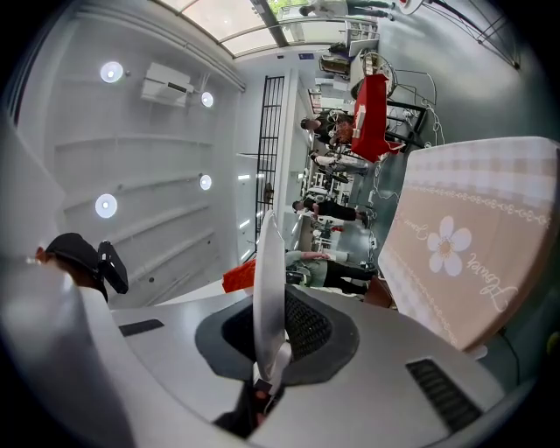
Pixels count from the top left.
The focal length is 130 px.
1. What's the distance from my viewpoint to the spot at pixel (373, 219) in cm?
219
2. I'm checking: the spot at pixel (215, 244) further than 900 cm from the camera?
no
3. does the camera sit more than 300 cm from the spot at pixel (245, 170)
yes
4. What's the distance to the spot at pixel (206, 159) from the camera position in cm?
468
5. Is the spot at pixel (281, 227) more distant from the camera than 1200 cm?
no
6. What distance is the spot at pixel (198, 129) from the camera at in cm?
383
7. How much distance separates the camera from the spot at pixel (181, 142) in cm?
359
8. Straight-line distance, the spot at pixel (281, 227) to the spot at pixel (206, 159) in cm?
416
